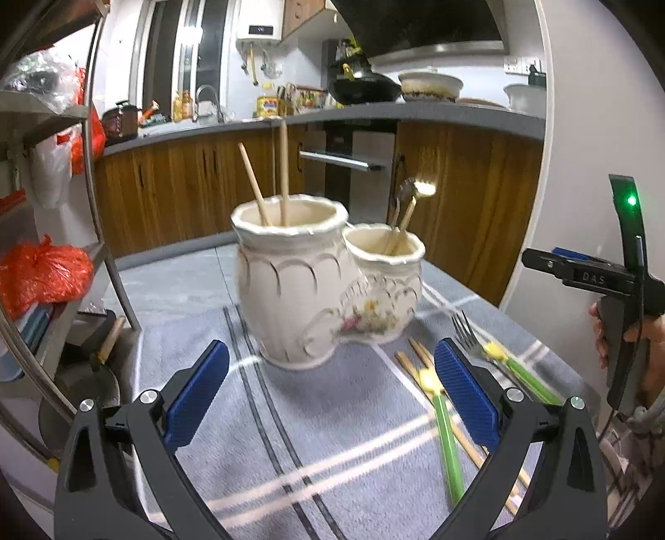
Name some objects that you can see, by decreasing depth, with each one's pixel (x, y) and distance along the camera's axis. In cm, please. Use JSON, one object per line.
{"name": "white pot", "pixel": [429, 84], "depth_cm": 63.6}
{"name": "silver fork", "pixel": [466, 336], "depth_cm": 25.4}
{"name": "wooden chopstick", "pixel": [427, 358], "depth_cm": 22.7}
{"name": "wooden chopstick", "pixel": [285, 217], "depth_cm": 21.2}
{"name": "white pot", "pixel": [376, 307], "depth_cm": 21.1}
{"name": "wooden chopstick", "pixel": [266, 221], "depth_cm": 20.4}
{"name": "green handled spoon", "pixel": [429, 381], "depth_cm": 19.6}
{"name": "white pot", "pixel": [291, 281], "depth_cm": 16.2}
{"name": "wooden chopstick", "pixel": [470, 449], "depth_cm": 14.0}

